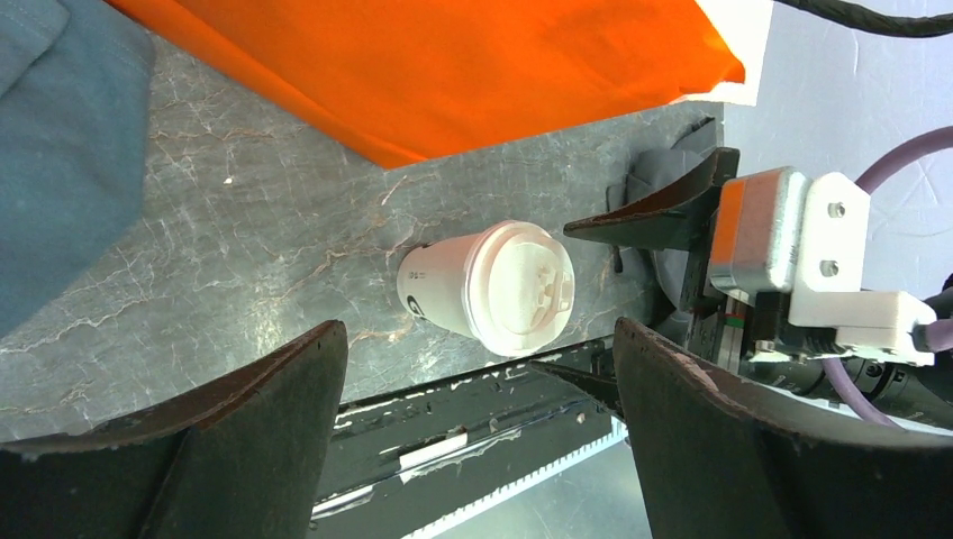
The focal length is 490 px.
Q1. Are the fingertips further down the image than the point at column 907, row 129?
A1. Yes.

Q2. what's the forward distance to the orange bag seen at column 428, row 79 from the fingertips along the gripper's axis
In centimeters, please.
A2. 13.0 centimeters.

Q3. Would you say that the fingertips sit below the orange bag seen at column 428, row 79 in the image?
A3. Yes.

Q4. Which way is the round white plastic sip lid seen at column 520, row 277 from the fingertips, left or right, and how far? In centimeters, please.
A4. Right by 2.6 centimeters.

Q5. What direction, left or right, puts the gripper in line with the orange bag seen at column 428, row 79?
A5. Left.

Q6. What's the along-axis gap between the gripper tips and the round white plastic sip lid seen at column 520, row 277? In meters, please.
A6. 0.113 meters.

